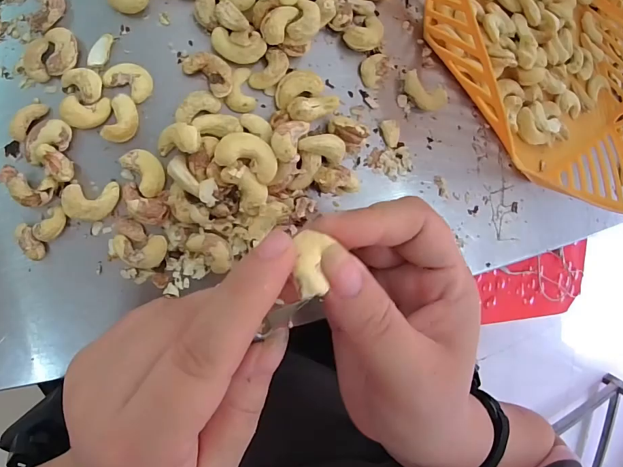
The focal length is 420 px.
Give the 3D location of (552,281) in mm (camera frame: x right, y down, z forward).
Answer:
(370, 61, 557)

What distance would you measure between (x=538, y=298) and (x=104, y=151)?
59.8 centimetres

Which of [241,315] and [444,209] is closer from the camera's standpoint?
[241,315]

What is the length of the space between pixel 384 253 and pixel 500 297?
45.3 cm

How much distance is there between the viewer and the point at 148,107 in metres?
0.20

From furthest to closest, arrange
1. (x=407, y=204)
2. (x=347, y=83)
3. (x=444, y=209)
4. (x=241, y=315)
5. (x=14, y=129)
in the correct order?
(x=444, y=209) > (x=347, y=83) > (x=14, y=129) > (x=407, y=204) > (x=241, y=315)

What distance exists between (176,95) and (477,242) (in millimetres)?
200

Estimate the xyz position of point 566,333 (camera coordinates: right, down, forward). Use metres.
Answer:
(0.980, 0.335, 1.335)

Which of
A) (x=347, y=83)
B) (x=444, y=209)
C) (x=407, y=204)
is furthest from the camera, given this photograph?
(x=444, y=209)

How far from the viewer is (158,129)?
0.20 metres

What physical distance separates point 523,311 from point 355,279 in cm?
53.9

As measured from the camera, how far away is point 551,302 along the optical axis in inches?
22.44

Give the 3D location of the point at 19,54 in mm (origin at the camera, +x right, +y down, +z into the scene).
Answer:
(-150, -103, 170)

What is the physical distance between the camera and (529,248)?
0.892ft

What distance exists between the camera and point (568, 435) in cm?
132.7

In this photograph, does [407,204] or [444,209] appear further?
[444,209]

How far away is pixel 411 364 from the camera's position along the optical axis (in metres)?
0.13

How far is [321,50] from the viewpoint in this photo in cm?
21.6

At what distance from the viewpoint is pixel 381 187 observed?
23.2 cm

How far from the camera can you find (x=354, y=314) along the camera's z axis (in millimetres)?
130

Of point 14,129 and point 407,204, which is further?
point 14,129

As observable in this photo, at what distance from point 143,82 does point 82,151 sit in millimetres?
48

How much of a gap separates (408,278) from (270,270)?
2.62 inches
